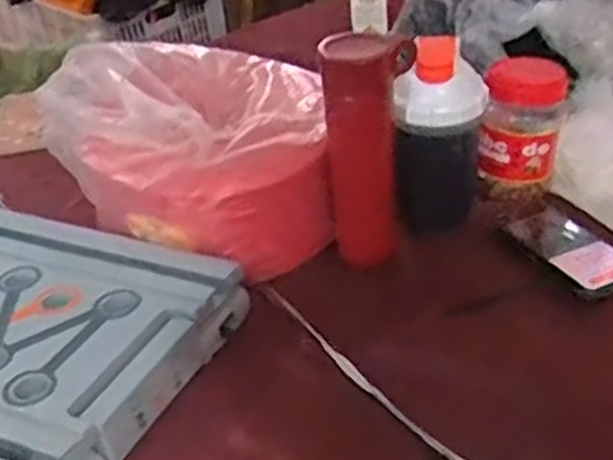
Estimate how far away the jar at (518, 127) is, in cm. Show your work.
Endpoints: (529, 57), (513, 218)
Physical size ≈ 18.1 cm
Apparent size = √((529 − 513)² + (218 − 57)²) = 162 px
Focal length ≈ 790 px
Distance from the camera = focal length × physical size / apparent size = 790 × 18.1 / 162 = 88.3 cm
